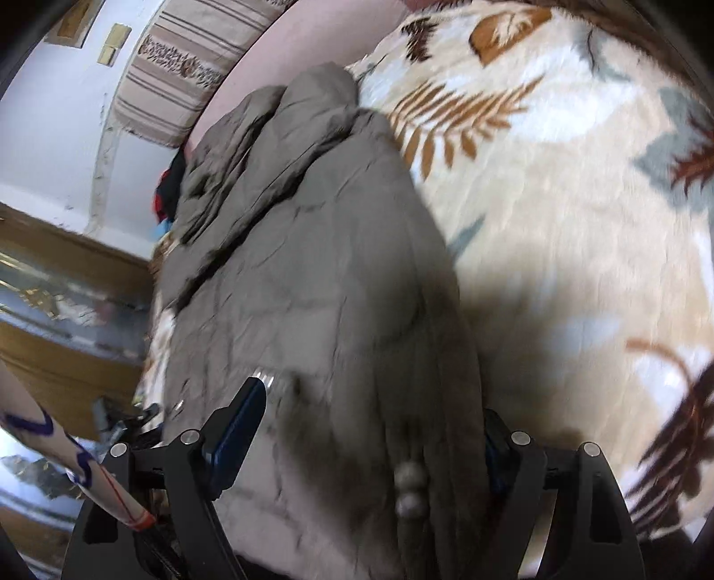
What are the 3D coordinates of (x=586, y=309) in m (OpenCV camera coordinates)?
(0.089, 0.001, 0.077)

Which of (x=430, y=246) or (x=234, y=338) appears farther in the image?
(x=234, y=338)

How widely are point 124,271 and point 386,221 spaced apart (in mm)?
1593

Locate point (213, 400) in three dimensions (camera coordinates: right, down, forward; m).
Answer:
(-0.128, 0.085, 0.220)

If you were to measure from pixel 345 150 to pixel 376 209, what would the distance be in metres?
0.08

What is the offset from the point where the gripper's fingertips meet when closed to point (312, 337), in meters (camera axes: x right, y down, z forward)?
(-0.022, -0.022, 0.010)

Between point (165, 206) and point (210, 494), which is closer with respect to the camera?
point (210, 494)

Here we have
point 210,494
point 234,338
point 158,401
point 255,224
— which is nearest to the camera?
point 210,494

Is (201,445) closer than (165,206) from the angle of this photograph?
Yes

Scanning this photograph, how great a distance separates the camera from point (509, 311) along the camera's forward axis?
0.10 metres

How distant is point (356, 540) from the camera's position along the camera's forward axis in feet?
0.27

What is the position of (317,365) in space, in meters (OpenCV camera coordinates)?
(-0.018, 0.028, 0.131)

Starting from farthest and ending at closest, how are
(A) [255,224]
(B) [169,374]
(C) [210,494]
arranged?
(B) [169,374] → (A) [255,224] → (C) [210,494]

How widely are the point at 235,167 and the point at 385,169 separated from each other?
250mm

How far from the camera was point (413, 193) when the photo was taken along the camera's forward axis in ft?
0.38

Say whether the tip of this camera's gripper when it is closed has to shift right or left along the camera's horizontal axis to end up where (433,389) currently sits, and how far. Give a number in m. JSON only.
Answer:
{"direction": "right", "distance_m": 0.024}

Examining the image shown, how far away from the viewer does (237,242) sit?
0.30 metres

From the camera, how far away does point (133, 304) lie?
3.630 ft

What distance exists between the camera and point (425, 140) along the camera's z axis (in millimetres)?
175

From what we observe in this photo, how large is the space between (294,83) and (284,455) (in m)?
0.37

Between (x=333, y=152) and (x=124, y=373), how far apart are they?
1.43 m

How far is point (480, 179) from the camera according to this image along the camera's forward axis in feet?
0.42

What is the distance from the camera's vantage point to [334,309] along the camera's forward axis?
0.429 ft

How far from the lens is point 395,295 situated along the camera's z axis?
0.10 meters

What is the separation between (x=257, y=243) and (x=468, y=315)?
0.20 meters

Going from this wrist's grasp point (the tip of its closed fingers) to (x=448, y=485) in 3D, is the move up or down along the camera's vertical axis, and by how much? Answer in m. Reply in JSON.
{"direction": "down", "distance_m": 0.018}

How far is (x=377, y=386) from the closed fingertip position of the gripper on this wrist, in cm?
3.3
